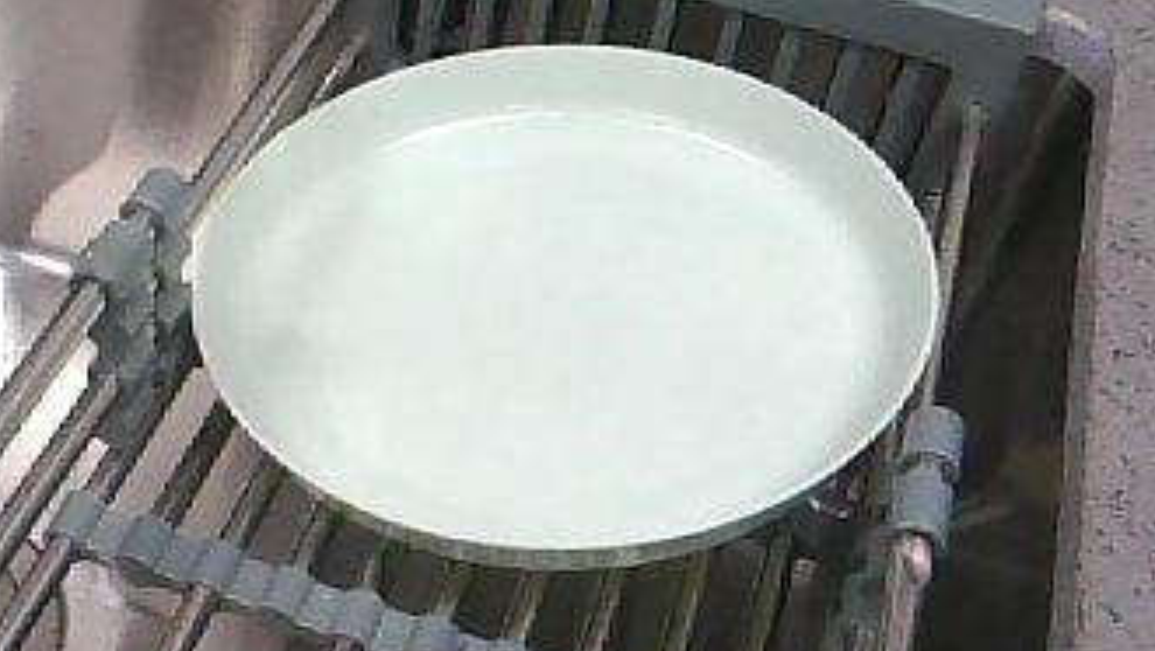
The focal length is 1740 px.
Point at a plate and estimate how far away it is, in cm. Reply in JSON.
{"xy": [554, 306], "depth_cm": 43.0}
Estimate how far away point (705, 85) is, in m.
0.465
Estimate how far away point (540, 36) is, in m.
0.494
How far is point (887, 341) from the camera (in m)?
0.401
